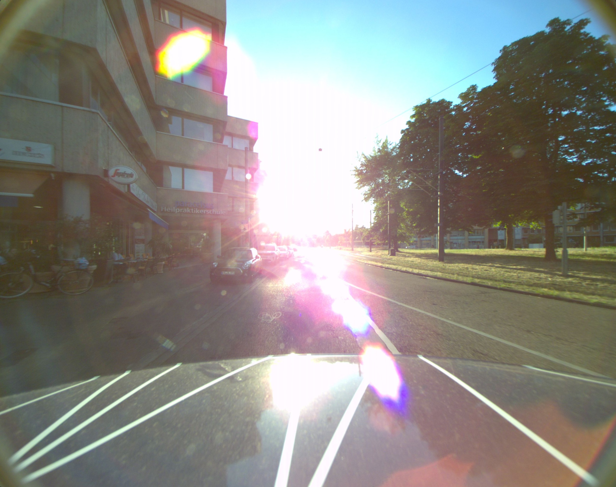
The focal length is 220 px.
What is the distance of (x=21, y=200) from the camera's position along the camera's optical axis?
5.55m

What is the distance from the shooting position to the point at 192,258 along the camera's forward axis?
23.5 m

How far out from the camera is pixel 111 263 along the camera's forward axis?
8.61 meters

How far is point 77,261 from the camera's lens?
21.1 ft

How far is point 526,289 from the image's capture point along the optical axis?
785 cm

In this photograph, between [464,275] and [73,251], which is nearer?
[73,251]

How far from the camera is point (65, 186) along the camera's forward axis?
6.67m

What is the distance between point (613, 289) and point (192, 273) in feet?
58.1

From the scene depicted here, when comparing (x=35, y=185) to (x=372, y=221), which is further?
(x=372, y=221)

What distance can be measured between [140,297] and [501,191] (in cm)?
1846

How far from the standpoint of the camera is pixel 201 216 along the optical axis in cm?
1640

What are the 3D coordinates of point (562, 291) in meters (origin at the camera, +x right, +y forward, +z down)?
(8.69, 7.43, 1.57)

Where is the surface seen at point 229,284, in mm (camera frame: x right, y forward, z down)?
(-3366, 9135, 1647)

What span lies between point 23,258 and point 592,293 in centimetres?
1712

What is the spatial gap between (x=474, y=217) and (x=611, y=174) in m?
5.91

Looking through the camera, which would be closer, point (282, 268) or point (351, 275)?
point (351, 275)

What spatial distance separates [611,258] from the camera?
13.7 m

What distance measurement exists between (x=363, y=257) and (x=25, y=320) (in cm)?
2447

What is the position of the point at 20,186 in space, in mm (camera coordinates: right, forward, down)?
(-7883, 5914, -1636)

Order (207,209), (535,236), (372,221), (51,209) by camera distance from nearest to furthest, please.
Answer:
(51,209) < (207,209) < (372,221) < (535,236)

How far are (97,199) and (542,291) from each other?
17820 millimetres

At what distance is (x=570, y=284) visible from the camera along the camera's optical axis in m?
8.46

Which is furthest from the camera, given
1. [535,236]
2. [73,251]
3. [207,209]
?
[535,236]
